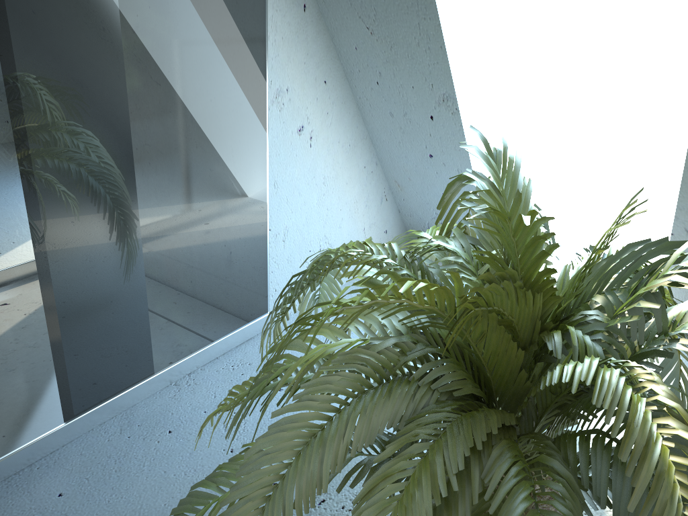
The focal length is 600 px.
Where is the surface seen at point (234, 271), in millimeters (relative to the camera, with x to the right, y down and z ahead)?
(-345, 43, 1881)

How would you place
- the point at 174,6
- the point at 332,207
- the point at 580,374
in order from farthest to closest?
the point at 332,207
the point at 174,6
the point at 580,374

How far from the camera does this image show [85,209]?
1394 mm

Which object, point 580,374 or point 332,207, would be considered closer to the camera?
point 580,374

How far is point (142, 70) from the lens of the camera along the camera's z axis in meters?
1.42

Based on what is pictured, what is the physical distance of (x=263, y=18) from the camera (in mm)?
1689

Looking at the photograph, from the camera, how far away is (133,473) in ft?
4.75

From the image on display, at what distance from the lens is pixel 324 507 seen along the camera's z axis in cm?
138

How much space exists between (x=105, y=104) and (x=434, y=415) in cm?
102

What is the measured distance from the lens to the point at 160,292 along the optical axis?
1653 millimetres

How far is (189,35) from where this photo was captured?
59.0 inches

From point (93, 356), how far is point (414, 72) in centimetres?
126

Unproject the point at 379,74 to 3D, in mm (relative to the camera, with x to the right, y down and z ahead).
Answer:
(119, -609, 1975)

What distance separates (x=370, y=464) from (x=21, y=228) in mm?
910

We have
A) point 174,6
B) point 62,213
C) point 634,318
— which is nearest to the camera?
point 634,318

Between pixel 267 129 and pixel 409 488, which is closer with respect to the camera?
pixel 409 488

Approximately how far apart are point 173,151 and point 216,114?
17cm

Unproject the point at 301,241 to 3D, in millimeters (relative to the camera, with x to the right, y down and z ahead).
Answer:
(-152, -59, 2127)

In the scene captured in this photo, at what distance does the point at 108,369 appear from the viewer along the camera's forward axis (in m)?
1.58

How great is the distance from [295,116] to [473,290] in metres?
1.30

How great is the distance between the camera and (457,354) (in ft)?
3.13

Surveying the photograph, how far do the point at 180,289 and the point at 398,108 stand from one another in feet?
3.18

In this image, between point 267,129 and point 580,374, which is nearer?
point 580,374
